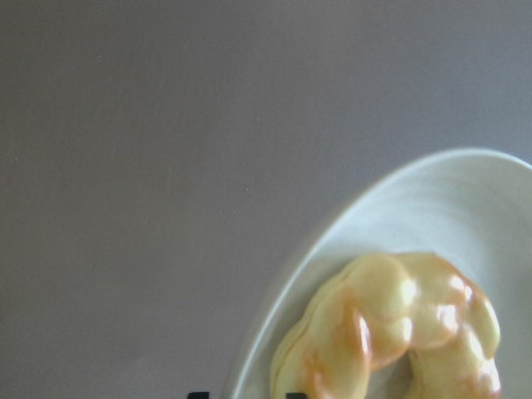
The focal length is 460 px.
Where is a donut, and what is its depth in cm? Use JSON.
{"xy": [392, 305], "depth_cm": 16.5}
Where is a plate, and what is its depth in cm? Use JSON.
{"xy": [458, 203], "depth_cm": 20.3}
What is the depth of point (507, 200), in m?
0.212
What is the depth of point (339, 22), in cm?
35.7
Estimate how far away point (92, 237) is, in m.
0.313
